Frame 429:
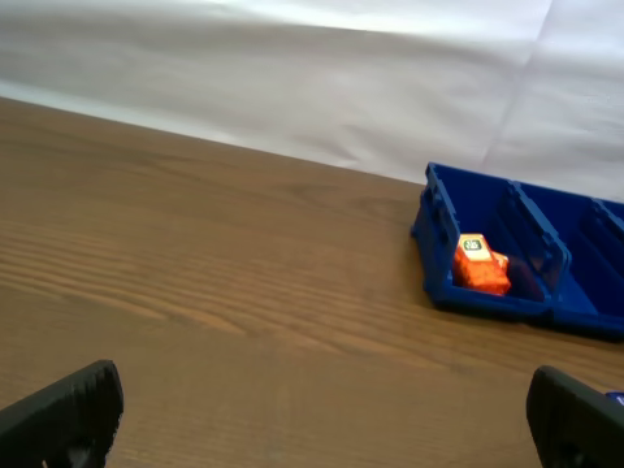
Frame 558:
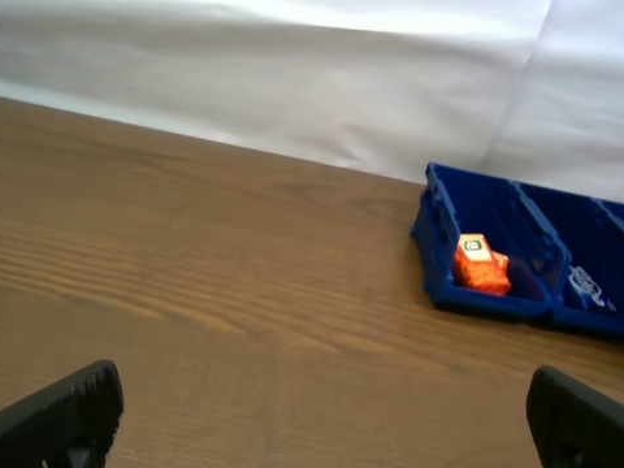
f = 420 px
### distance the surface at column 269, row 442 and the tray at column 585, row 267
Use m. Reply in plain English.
The tray at column 585, row 267 lies at a distance from the surface at column 269, row 442 of about 0.398 m.

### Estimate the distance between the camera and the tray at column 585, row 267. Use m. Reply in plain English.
The tray at column 585, row 267 has a depth from the camera of 0.460 m.

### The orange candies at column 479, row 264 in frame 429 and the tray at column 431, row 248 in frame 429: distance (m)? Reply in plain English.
The tray at column 431, row 248 in frame 429 lies at a distance from the orange candies at column 479, row 264 in frame 429 of about 0.048 m.

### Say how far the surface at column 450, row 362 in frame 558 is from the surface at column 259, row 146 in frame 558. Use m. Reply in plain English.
From the surface at column 450, row 362 in frame 558 to the surface at column 259, row 146 in frame 558 it is 0.407 m.

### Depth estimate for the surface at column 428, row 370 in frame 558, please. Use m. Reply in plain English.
The distance from the camera to the surface at column 428, row 370 in frame 558 is 0.323 m.

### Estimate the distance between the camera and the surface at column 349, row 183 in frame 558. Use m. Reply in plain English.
The camera sees the surface at column 349, row 183 in frame 558 at a depth of 0.582 m.

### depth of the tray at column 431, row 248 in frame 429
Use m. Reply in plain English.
The depth at the tray at column 431, row 248 in frame 429 is 0.407 m.

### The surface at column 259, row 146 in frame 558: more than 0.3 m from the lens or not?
Yep.

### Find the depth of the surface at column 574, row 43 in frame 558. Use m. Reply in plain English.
The camera sees the surface at column 574, row 43 in frame 558 at a depth of 0.497 m.

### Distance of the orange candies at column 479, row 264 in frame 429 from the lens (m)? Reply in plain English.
Measured from the camera, the orange candies at column 479, row 264 in frame 429 is 0.378 m away.

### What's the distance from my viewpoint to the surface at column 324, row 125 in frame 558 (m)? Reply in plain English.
The surface at column 324, row 125 in frame 558 has a depth from the camera of 0.585 m.

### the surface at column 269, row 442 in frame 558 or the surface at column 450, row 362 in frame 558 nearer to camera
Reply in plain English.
Looking at the surface at column 269, row 442 in frame 558 and the surface at column 450, row 362 in frame 558, what sits nearer the lens is the surface at column 269, row 442 in frame 558.

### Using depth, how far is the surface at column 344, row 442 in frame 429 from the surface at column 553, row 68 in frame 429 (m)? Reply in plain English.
Measured point to point, the surface at column 344, row 442 in frame 429 and the surface at column 553, row 68 in frame 429 are 0.500 m apart.

